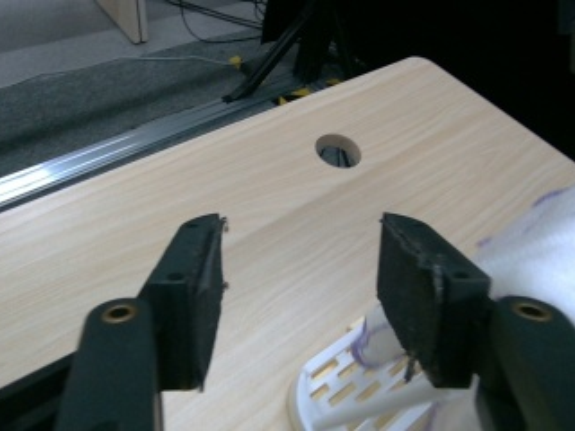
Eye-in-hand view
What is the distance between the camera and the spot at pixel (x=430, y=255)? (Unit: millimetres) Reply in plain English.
Relative to the camera, the spot at pixel (x=430, y=255) sits at a depth of 80 millimetres.
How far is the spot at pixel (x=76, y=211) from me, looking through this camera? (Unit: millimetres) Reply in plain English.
The z-distance from the camera to the spot at pixel (x=76, y=211) is 306 millimetres.
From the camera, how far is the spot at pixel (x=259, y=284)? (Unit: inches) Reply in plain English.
The spot at pixel (x=259, y=284) has a depth from the camera of 11.8 inches.
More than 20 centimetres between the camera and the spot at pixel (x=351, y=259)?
yes
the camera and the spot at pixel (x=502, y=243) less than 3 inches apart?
no
